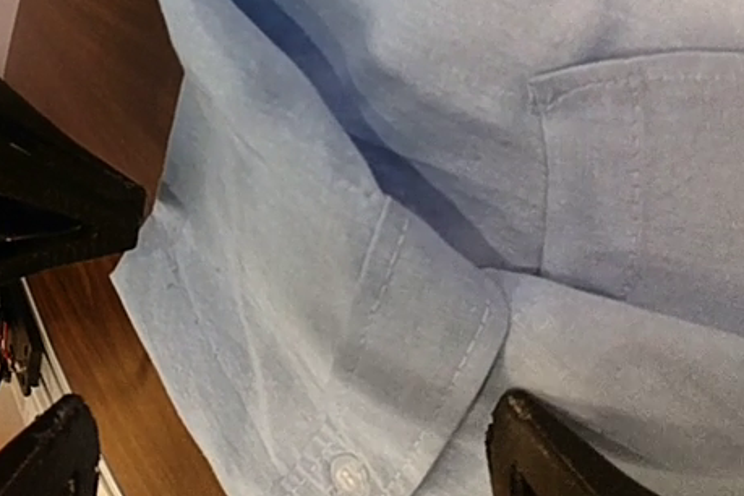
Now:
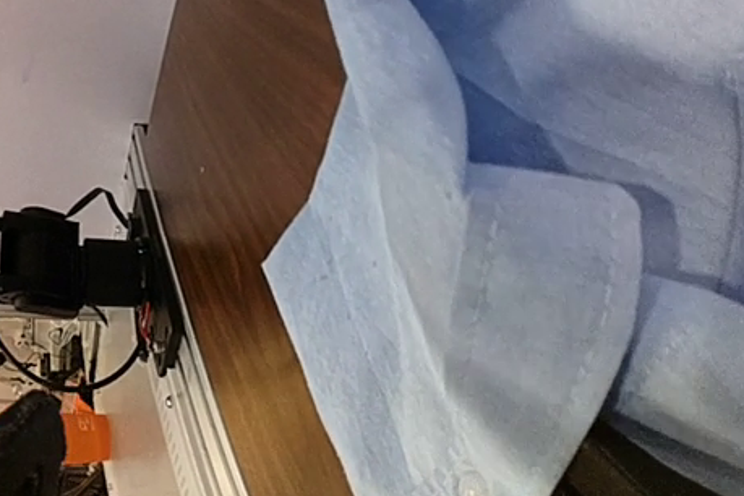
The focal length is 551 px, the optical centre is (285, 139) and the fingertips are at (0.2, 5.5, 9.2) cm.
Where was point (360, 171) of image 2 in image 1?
[199, 181]
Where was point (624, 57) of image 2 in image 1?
[434, 72]
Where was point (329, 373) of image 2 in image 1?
[184, 377]
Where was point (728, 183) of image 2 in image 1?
[537, 186]
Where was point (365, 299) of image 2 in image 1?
[211, 304]
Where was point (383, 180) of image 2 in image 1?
[225, 189]
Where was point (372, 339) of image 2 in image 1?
[220, 342]
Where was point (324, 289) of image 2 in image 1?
[172, 297]
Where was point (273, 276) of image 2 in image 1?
[121, 287]
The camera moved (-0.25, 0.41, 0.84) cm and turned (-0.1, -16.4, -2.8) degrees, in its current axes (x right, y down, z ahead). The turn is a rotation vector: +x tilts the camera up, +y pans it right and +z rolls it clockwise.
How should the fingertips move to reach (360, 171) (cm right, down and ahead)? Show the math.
Same point in image 1: (199, 181)
Lens distortion: small
Without the rotation = (199, 181) rotated by (0.1, 16.4, 2.8) degrees = (356, 180)
Disparity in y = 180 - 171 = 9 px, too small to triangulate
Estimated depth ≈ 17.8 cm
Right of the camera = (x - centre x) × depth / focal length = (360 - 285) × 17.8 / 551 = 2.4 cm
Down from the camera = (y - centre y) × depth / focal length = (171 - 139) × 17.8 / 551 = 1.0 cm
Offset = (right, down, depth) - fingertips = (2.4, 1.0, 17.8) - (0.2, 5.5, 9.2) = (2.2, -4.5, 8.6) cm
Would closing now pinch that exact spot? no
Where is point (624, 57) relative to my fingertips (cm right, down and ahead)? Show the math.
Same point in image 1: (434, 72)
Lens distortion: too large to triangulate
Estimated depth ≈ 9.2 cm
Right of the camera ≈ 6.6 cm
Down from the camera ≈ -1.6 cm
Offset = (right, down, depth) - fingertips = (6.6, -1.6, 9.2) - (0.2, 5.5, 9.2) = (6.4, -7.1, 0.0) cm
Would closing now pinch that exact spot? no
